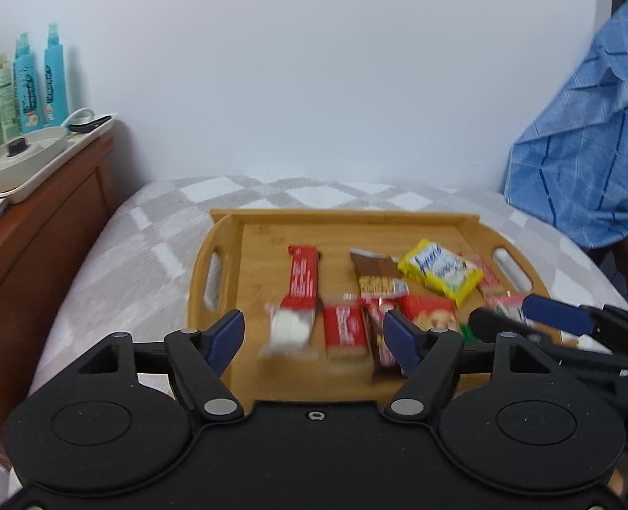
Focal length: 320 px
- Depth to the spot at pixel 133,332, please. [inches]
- 10.3 in
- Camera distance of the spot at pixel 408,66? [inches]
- 18.7 in
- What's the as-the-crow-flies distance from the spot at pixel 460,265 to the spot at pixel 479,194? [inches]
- 14.3 in
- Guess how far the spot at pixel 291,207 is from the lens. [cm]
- 45.5 cm
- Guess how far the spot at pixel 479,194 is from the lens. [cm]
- 60.2 cm
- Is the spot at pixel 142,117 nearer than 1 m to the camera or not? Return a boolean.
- true
